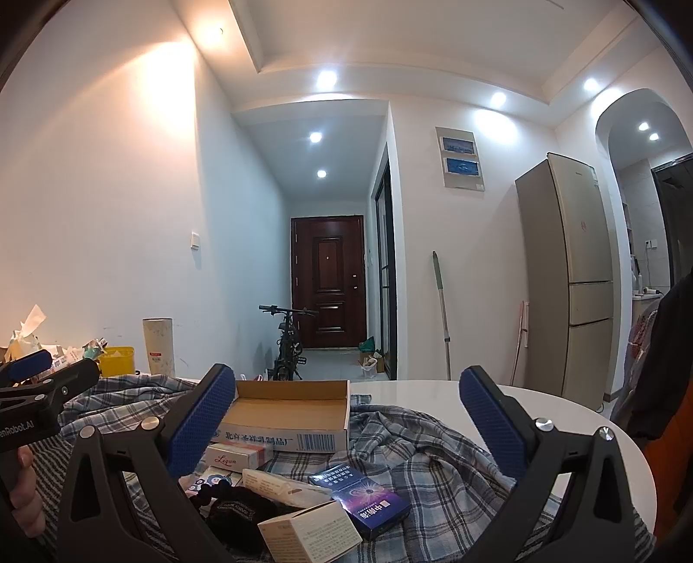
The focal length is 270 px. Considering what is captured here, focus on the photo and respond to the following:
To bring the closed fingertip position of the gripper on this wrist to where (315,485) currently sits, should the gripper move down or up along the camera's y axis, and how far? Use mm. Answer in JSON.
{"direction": "down", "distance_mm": 158}

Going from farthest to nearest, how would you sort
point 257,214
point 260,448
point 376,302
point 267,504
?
point 376,302 > point 257,214 > point 260,448 > point 267,504

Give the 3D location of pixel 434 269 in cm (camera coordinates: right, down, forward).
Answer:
(55.7, -12.5, 159.5)

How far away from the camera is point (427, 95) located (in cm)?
164.8

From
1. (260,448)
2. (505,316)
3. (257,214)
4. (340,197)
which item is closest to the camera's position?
(260,448)

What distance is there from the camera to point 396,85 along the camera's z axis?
61.23 inches

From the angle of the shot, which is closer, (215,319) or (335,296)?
(215,319)

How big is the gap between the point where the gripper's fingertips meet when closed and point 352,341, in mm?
4263

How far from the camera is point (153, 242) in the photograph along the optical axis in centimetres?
98.2

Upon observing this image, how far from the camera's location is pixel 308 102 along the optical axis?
1.68 metres

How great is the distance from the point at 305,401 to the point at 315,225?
161.58 inches

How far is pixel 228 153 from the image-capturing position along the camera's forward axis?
1740 mm

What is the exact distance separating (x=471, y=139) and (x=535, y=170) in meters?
0.55

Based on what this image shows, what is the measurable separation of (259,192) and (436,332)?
87.46 inches

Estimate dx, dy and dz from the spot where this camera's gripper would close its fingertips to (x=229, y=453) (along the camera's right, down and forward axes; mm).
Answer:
(-126, 141, 98)

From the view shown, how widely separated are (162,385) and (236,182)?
194.6cm

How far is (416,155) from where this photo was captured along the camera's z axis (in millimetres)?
1634

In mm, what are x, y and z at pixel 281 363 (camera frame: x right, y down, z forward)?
(-499, 585, 1998)

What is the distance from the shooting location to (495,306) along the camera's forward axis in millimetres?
1601

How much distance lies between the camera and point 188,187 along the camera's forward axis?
1255 millimetres

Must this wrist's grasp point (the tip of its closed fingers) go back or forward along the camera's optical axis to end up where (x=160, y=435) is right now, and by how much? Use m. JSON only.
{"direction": "back", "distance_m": 0.073}

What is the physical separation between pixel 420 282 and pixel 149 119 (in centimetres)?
175.7

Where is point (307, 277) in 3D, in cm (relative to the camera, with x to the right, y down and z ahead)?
(-62.2, -18.6, 434.3)

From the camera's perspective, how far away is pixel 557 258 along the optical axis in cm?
125.6

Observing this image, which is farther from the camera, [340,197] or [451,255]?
[340,197]

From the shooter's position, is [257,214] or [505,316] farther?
[257,214]

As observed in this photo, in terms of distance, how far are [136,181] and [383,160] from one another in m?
2.08
